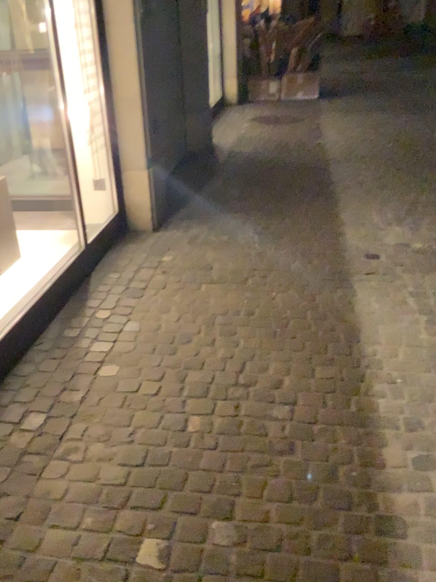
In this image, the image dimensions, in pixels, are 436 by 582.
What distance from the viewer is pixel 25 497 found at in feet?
6.29

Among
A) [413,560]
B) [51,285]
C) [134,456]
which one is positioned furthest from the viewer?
[51,285]

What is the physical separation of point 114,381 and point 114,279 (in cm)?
104

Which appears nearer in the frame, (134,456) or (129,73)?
(134,456)

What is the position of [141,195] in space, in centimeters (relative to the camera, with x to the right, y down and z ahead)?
(-52, -64, 413)

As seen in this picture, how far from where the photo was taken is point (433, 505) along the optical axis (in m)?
1.87

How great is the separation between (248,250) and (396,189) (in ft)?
5.42

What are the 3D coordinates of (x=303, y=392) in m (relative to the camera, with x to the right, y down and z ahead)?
(0.33, 0.40, 2.43)

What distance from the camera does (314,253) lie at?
3750 mm

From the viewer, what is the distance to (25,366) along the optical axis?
2601mm

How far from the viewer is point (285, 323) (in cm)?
295

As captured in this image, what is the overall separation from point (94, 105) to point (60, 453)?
2658 mm

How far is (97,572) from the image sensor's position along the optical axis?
166cm

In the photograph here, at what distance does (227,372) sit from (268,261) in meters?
1.22

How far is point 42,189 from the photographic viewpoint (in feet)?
15.4

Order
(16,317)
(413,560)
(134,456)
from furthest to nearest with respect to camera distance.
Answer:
(16,317) > (134,456) > (413,560)

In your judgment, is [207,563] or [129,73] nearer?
[207,563]

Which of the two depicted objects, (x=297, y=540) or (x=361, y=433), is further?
(x=361, y=433)

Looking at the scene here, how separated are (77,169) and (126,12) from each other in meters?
1.07

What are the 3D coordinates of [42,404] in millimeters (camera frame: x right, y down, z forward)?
(-684, 441, 2364)

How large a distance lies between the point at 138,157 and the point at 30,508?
266 cm

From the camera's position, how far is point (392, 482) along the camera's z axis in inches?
77.3

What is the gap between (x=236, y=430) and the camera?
2.22 meters
